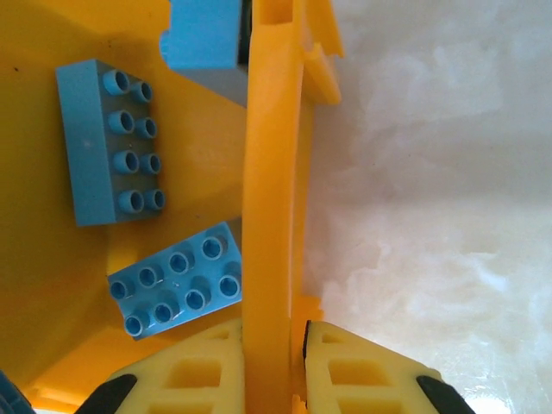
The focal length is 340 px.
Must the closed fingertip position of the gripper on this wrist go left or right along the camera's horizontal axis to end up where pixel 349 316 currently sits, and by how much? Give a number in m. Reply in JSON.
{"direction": "right", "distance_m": 0.031}

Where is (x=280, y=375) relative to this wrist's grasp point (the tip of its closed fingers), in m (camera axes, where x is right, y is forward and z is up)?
(0.000, -0.026, 0.002)

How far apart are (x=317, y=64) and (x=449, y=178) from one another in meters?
0.08

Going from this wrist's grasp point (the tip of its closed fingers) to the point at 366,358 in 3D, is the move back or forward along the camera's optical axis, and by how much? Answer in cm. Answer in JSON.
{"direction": "back", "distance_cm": 2.5}

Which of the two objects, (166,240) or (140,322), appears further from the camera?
(166,240)

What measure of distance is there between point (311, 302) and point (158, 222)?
0.08 metres

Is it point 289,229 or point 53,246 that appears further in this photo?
point 53,246

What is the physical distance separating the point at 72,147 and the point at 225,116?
64 millimetres

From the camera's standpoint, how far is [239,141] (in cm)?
14.9

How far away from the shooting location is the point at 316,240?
145 millimetres

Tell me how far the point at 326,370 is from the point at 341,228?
0.08m

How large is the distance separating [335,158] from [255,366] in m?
0.09

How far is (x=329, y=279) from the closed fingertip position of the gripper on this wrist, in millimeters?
57

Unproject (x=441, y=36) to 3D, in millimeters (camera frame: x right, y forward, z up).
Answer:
(61, 124, 64)

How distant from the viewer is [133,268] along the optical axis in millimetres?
145

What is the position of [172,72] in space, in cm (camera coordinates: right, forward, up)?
(-4.8, 15.5, 6.3)

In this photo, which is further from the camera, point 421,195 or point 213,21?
point 421,195

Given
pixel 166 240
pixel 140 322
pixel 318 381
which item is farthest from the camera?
pixel 166 240

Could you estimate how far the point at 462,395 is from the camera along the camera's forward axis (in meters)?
0.13

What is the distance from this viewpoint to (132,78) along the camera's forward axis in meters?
0.15

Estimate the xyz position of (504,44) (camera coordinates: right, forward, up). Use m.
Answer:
(0.081, 0.119, 0.059)

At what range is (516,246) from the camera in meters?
0.12

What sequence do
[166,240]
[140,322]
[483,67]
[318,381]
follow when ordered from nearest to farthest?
1. [318,381]
2. [483,67]
3. [140,322]
4. [166,240]

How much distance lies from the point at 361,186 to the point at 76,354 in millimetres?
152

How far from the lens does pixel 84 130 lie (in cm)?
13.5

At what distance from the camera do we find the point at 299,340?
0.256 feet

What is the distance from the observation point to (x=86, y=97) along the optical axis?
133 millimetres
